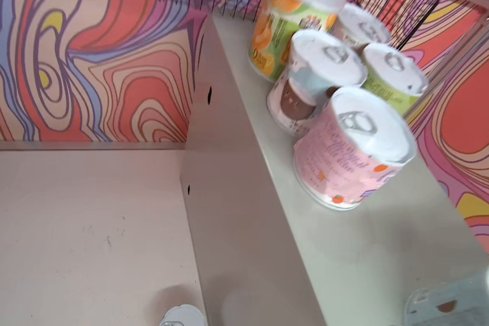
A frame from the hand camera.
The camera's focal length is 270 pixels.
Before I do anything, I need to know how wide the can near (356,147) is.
about 96 millimetres

